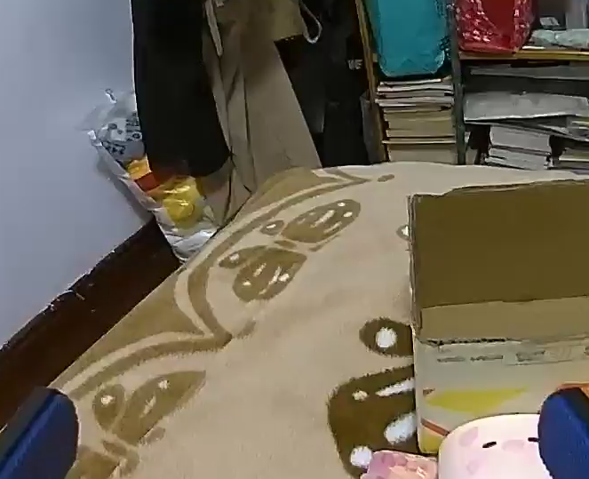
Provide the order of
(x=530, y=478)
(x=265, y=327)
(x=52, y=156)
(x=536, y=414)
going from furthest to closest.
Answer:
(x=52, y=156) > (x=265, y=327) > (x=536, y=414) > (x=530, y=478)

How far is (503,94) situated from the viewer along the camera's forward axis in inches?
46.40

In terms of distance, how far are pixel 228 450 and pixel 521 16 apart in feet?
3.48

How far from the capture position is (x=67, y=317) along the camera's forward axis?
1.27m

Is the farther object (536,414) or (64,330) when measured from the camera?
(64,330)

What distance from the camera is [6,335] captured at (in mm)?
1145

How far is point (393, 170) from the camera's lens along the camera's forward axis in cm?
70.6

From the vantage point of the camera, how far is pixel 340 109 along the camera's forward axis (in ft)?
4.36

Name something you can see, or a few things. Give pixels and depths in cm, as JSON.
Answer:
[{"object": "pink roll-shaped plush", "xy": [490, 469], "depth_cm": 26.6}, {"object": "blanket", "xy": [228, 367], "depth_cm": 43.3}]

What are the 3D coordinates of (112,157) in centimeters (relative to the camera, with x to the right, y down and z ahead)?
(-42.6, -19.0, 122.6)

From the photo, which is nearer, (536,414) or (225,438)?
(536,414)

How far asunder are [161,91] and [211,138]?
0.17m

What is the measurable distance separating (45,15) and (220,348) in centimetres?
102.5

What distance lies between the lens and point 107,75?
128.2 centimetres

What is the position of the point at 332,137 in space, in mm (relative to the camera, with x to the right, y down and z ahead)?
(95, -255, 1353)

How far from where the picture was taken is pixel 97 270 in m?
1.35

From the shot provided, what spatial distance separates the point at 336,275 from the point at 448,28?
0.76 meters

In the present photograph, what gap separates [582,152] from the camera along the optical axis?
1147mm
